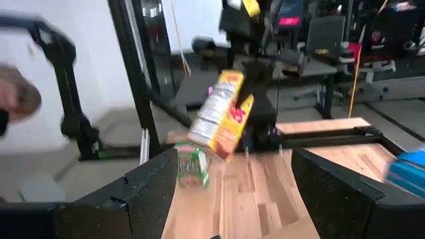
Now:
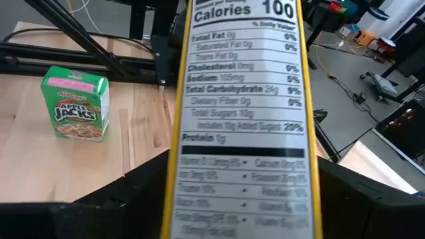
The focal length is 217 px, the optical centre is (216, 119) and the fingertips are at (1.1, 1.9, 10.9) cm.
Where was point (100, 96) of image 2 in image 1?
[198, 154]
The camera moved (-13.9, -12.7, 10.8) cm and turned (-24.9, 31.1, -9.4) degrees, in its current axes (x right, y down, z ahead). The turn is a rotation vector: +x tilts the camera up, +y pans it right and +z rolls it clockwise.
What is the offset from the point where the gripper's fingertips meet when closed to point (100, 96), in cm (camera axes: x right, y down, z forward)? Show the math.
Match in image 1: (198, 154)
Lens distortion: small
With the camera's turn undone = (198, 154) rotated by (24.9, -31.1, 9.4) degrees = (56, 36)
Disparity in y = 36 - 96 = -60 px
Pixels from centre = 36 - 119 = -83 px
Depth = (focal length × move down - pixels from centre × move ahead) / disparity = (217 × (-12.7) - (-83) × 10.8) / (-60) = (-2755.9 - (-896.4)) / (-60) = -1859.5 / (-60) = 31.0 cm
Right of the camera = (x - centre x) × depth / focal length = (100 - 216) × 31.0 / 217 = -16.6 cm
Down from the camera = (y - centre y) × depth / focal length = (96 - 119) × 31.0 / 217 = -3.3 cm
From the fingertips = (right, down, depth) - fingertips = (-16.6, -3.3, 31.0) - (1.1, 1.9, 10.9) = (-17.7, -5.2, 20.1) cm
Between the fingers? no
